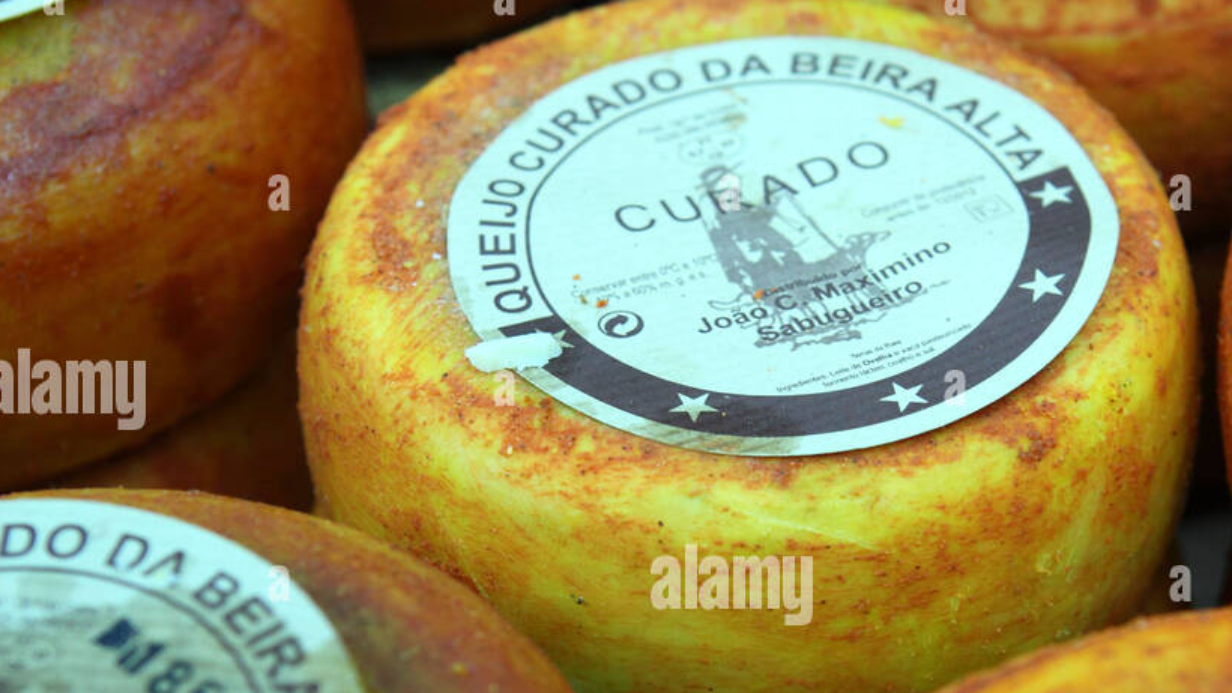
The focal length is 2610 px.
The round cheese @ (759,367) is how far from the camera in cm? Digits only.
=> 42.6
how far between the round cheese @ (759,367) and the label with star border @ (782,242)
[cm] Digits only.
=> 3.1
how long the label with star border @ (782,242) in real life
[cm] Digits only.
=> 11.4
In this picture, how far from the camera is the label with star border @ (782,242) in cm? Digits only.
=> 44.6
